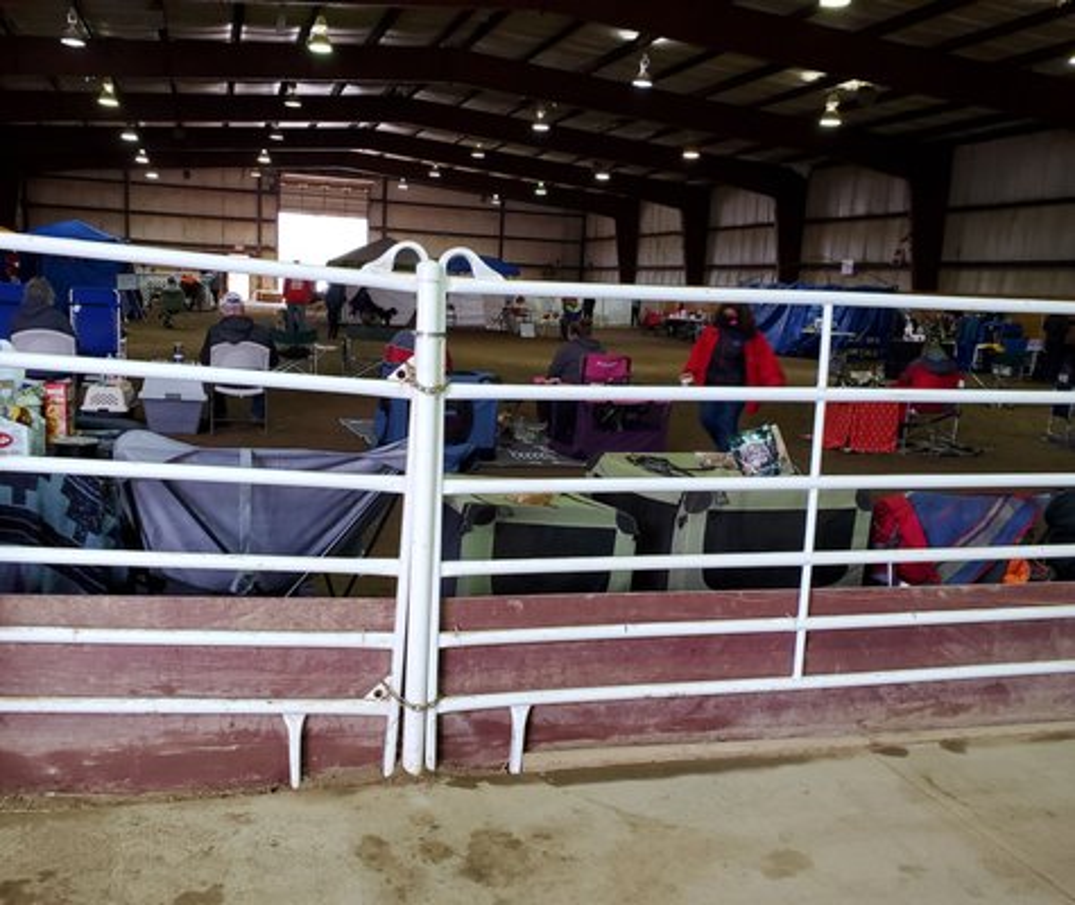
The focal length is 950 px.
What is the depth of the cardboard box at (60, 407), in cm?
343.1
